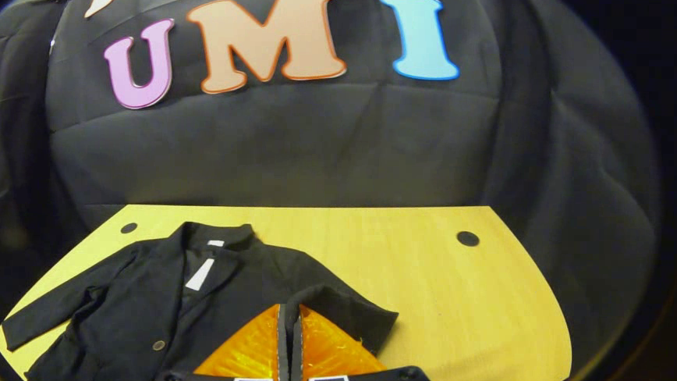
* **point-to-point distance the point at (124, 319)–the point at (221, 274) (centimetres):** 20.3
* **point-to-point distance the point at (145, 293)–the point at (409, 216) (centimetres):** 60.6
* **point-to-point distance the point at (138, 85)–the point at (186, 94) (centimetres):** 17.5
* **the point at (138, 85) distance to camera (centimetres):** 51.7
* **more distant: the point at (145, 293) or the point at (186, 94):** point at (186, 94)
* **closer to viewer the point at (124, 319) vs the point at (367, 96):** point at (124, 319)
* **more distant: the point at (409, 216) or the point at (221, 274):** point at (409, 216)
